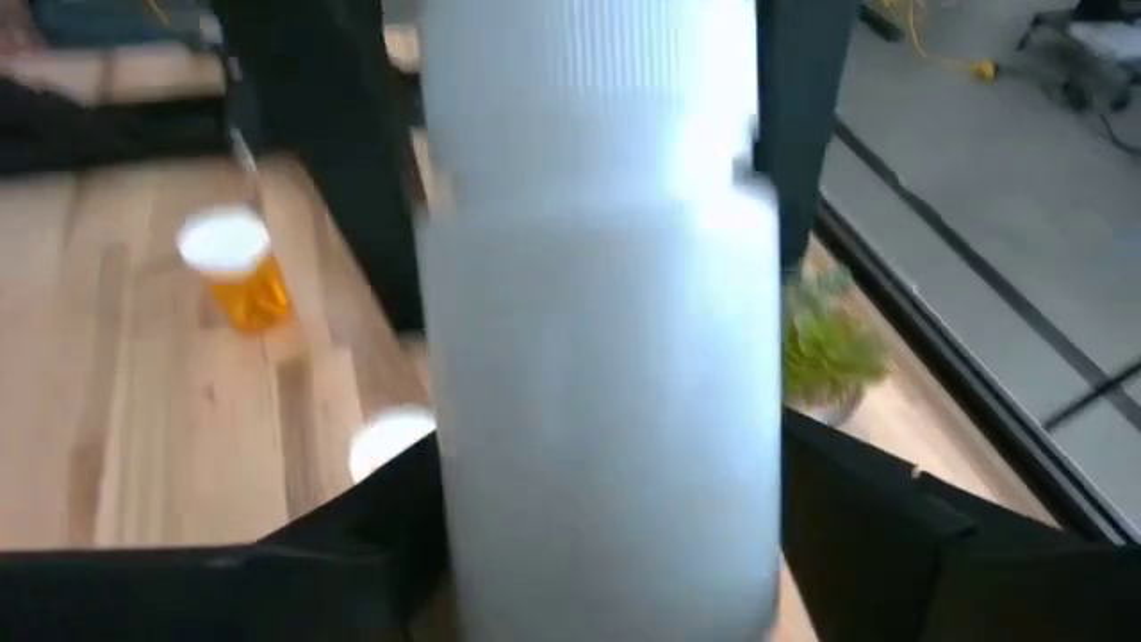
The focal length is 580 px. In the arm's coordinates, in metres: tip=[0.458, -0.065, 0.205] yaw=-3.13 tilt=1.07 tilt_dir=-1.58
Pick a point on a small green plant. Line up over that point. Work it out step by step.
Small green plant: at (833, 348)
Spot straight below the gripper: (638, 418)
Gap right in the picture ≈ 0.125 m
Gap up in the picture ≈ 0.127 m
Picture right, in the arm's axes = (cos(yaw), sin(yaw)) = (cos(-3.13), sin(-3.13)) = (-1.000, -0.012)
Picture up, in the arm's axes = (-sin(yaw), cos(yaw)) = (0.012, -1.000)
Move = gap right * picture right + gap up * picture up = 0.125 * (-1.000, -0.012) + 0.127 * (0.012, -1.000) = (-0.123, -0.129) m
Target = tip + move = (0.458, -0.065) + (-0.123, -0.129) = (0.335, -0.194) m
Length of the move = sqrt((-0.123)^2 + (-0.129)^2) = 0.178 m
Lined up before moving (within 0.02 m)? 0.178 >= 0.02, so no
